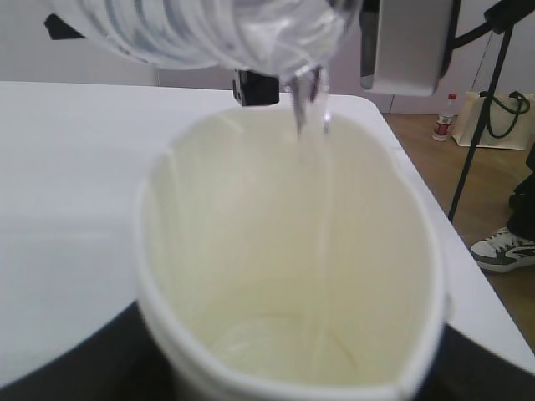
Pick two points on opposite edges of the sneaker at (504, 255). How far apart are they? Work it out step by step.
Real size ≈ 11.4 cm
Edge pixels: (498, 231), (509, 270)
Size in the image = sqrt((509 - 498)^2 + (270 - 231)^2) = 41 px
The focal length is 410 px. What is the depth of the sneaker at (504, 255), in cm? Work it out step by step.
Depth = focal length * real size / size in the image = 410 * 11.4 / 41 = 114.0 cm
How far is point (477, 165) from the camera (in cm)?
167.1
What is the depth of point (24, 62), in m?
0.790
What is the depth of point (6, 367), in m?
0.197
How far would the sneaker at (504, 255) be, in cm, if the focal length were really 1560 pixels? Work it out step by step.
Depth = focal length * real size / size in the image = 1560 * 11.4 / 41 = 433.8 cm
